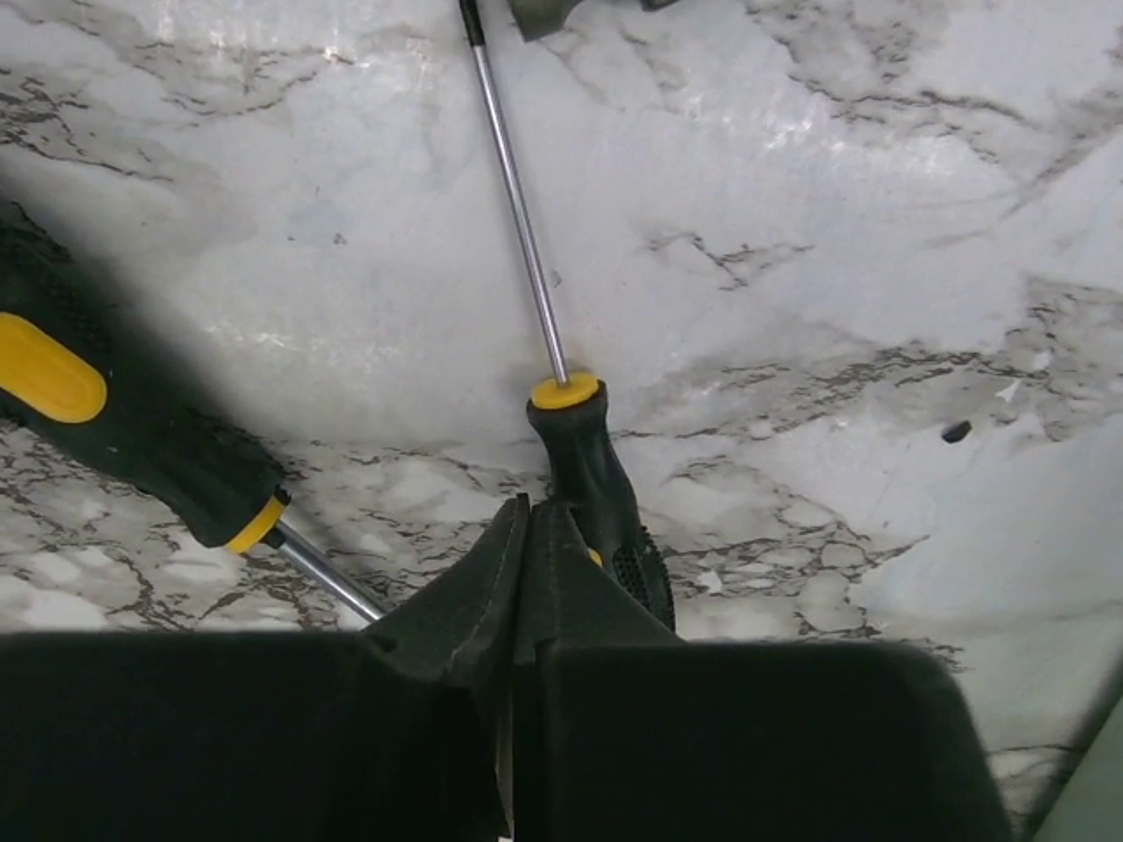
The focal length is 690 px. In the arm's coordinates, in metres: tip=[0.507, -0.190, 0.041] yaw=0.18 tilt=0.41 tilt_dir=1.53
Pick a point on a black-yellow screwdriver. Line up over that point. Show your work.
Black-yellow screwdriver: at (567, 407)
Where the gripper would land: (532, 473)
Gap right in the picture ≈ 0.007 m
Gap up in the picture ≈ 0.024 m
Picture right, in the arm's axes = (cos(yaw), sin(yaw)) = (cos(0.18), sin(0.18)) = (0.984, 0.179)
Picture up, in the arm's axes = (-sin(yaw), cos(yaw)) = (-0.179, 0.984)
Move = gap right * picture right + gap up * picture up = 0.007 * (0.984, 0.179) + 0.024 * (-0.179, 0.984) = (0.003, 0.025) m
Target = tip + move = (0.507, -0.190) + (0.003, 0.025) = (0.510, -0.165) m
Length of the move = sqrt(0.003^2 + 0.025^2) = 0.025 m
Lined up before the move (within 0.02 m)? 0.025 >= 0.02, so no
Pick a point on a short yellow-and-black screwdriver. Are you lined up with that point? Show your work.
Short yellow-and-black screwdriver: at (79, 385)
Where the gripper would land: (532, 473)
Gap right in the picture ≈ -0.083 m
Gap up in the picture ≈ 0.036 m
Picture right, in the arm's axes = (cos(yaw), sin(yaw)) = (cos(0.18), sin(0.18)) = (0.984, 0.179)
Picture up, in the arm's axes = (-sin(yaw), cos(yaw)) = (-0.179, 0.984)
Move = gap right * picture right + gap up * picture up = -0.083 * (0.984, 0.179) + 0.036 * (-0.179, 0.984) = (-0.088, 0.021) m
Target = tip + move = (0.507, -0.190) + (-0.088, 0.021) = (0.419, -0.169) m
Length of the move = sqrt((-0.088)^2 + 0.021^2) = 0.090 m
Lined up (within 0.02 m)? 0.090 >= 0.02, so no
